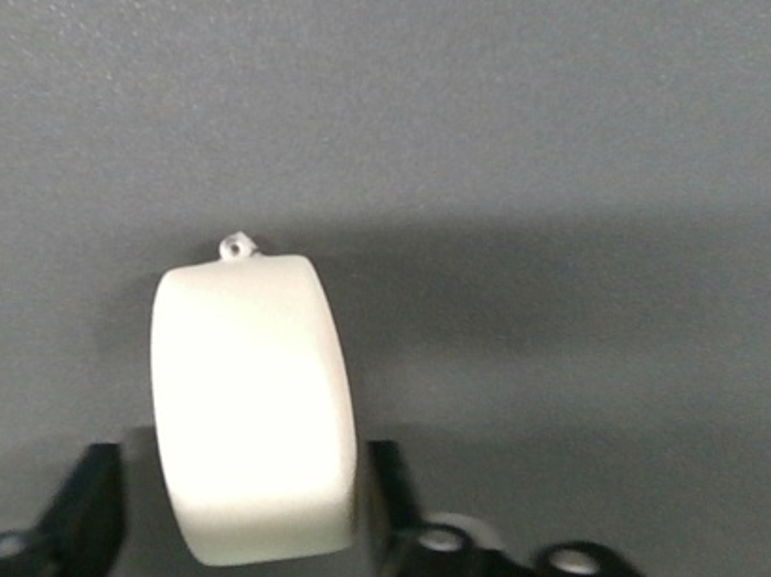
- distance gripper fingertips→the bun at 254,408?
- 50mm
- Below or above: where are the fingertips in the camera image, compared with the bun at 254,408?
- below
